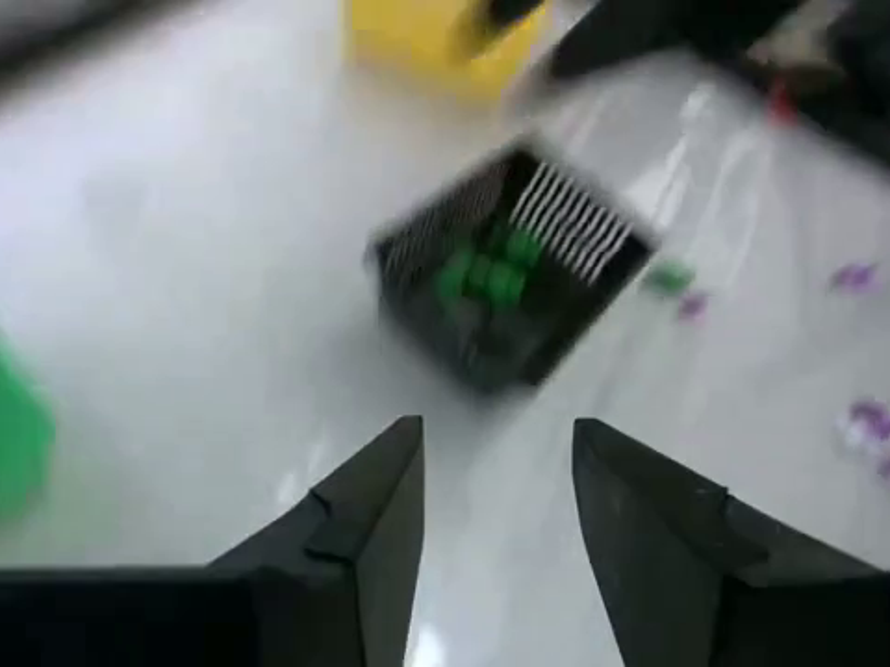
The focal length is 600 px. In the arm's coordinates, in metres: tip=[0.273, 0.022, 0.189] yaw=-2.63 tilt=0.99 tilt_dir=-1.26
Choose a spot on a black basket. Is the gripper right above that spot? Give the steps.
Black basket: at (521, 195)
Going straight down, the gripper lands at: (344, 624)
Error right in the image ≈ 0.088 m
Error up in the image ≈ 0.261 m
Image right, in the arm's axes = (cos(yaw), sin(yaw)) = (cos(-2.63), sin(-2.63)) = (-0.872, -0.490)
Image up, in the arm's axes = (-sin(yaw), cos(yaw)) = (0.490, -0.872)
Move = error right × image right + error up × image up = 0.088 × (-0.872, -0.490) + 0.261 × (0.490, -0.872) = (0.051, -0.271) m
Goal = tip + move = (0.273, 0.022) + (0.051, -0.271) = (0.324, -0.249) m
Distance to move = √(0.051² + (-0.271)²) = 0.276 m
Lined up (within 0.02 m)? 0.276 ≥ 0.02, so no
